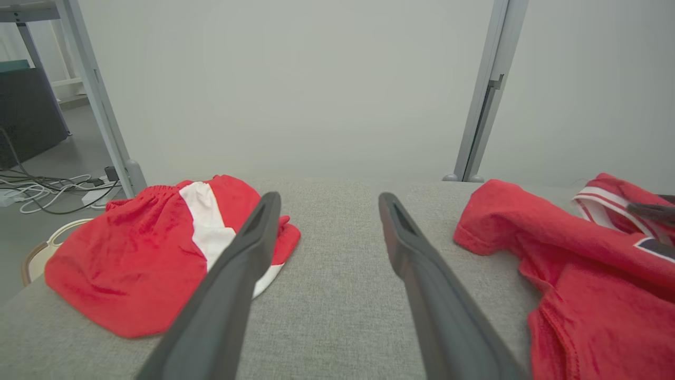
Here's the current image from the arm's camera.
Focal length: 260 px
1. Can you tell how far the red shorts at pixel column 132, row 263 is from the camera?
About 0.24 m from the camera.
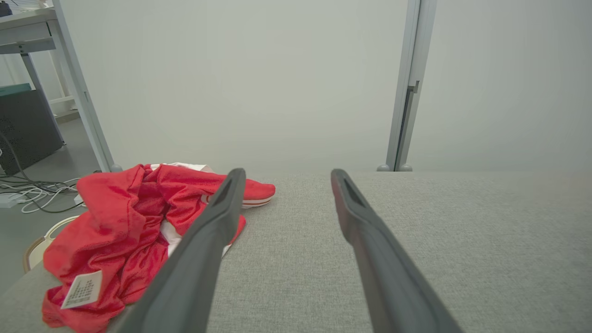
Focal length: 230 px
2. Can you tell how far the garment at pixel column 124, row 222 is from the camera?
About 0.20 m from the camera.
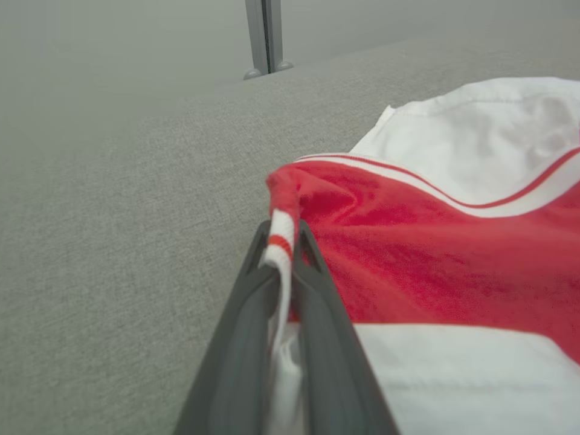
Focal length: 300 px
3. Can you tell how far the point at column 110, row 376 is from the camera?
About 0.12 m from the camera.
